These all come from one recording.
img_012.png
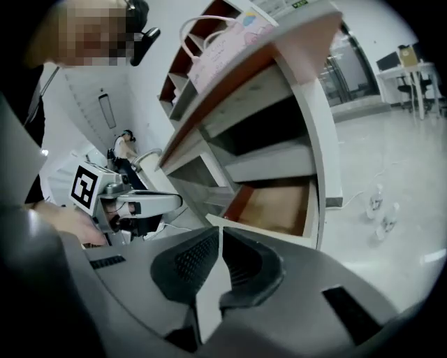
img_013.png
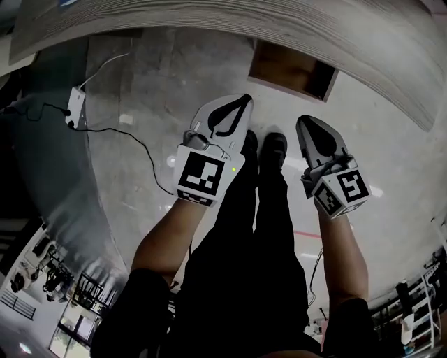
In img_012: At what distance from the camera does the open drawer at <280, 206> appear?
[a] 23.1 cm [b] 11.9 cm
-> a
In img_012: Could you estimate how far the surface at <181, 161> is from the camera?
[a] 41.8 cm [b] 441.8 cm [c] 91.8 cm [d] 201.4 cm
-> a
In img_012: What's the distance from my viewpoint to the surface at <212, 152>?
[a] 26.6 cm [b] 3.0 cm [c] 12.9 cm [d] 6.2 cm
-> a
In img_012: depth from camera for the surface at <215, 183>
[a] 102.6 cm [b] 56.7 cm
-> a
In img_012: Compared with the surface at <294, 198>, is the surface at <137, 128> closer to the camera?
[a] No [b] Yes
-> a
